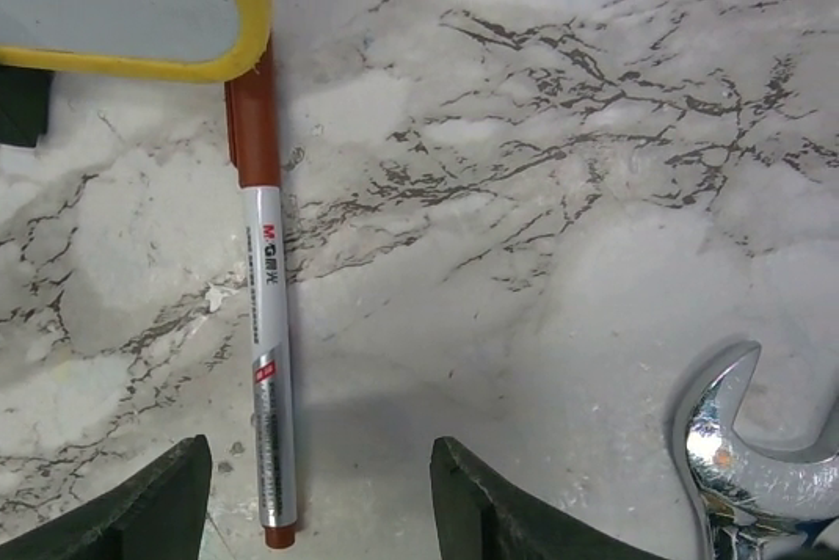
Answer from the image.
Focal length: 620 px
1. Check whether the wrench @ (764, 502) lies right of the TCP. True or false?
True.
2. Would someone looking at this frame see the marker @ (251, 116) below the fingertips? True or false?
False.
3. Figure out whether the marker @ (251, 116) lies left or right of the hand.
Left.
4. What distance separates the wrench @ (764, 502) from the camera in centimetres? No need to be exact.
Roughly 15 centimetres.
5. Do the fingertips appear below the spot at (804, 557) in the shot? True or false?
False.
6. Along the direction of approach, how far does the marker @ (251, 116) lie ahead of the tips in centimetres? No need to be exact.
Roughly 7 centimetres.
